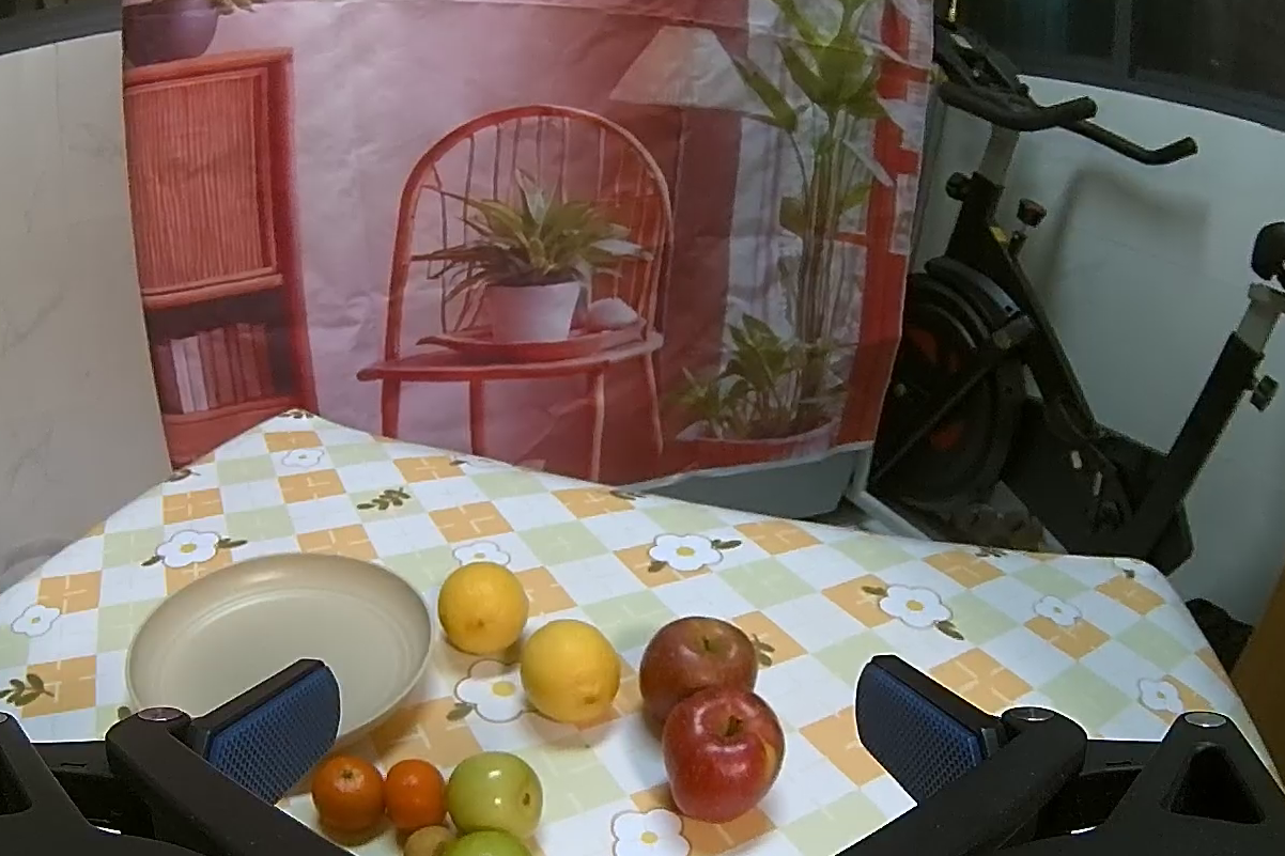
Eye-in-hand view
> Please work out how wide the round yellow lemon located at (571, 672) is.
2.1 inches.
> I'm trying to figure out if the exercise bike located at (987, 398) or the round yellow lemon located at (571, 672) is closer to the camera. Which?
The round yellow lemon.
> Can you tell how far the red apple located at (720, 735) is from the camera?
14.5 inches.
